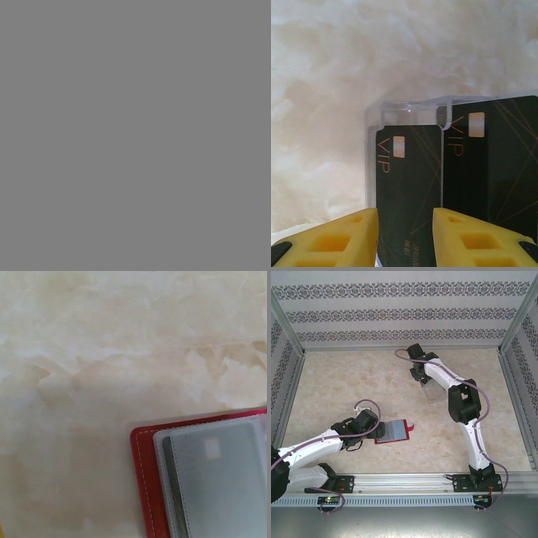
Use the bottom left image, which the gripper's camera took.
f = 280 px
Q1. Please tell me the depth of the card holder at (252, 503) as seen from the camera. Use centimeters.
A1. The depth is 15.2 cm.

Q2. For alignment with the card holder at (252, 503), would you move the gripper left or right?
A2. Hmm, right.

